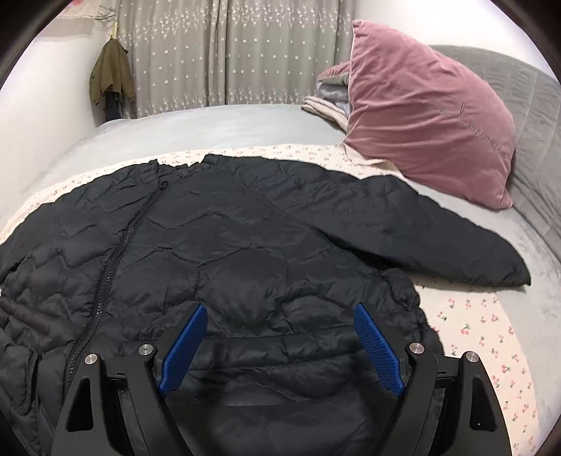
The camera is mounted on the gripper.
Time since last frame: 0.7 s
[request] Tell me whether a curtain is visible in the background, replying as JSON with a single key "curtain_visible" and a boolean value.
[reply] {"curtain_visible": true}
[request] Find which of the black quilted jacket at <245, 253> and the surface at <348, 285> lies farther from the camera. Reply in plain English.
[reply] It would be the black quilted jacket at <245, 253>.
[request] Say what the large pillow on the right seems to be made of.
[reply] It seems to be made of soft, wrinkled fabric.
[request] Which would the camera see as farther away: the surface at <129, 308> or the surface at <201, 247>? Reply in plain English.
[reply] The more distant is the surface at <201, 247>.
[request] The surface at <201, 247> is how far from the surface at <412, 331>, in metres? Reply in plain English.
[reply] Around 0.234 m.
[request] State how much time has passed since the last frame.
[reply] It has been 0.7 s since the last frame.
[request] How far is the surface at <129, 308> to the black quilted jacket at <245, 253>, in metres? Reply in plain English.
[reply] ~0.137 m
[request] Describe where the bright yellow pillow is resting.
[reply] The pillow is pink, not yellow; it rests at the back right.
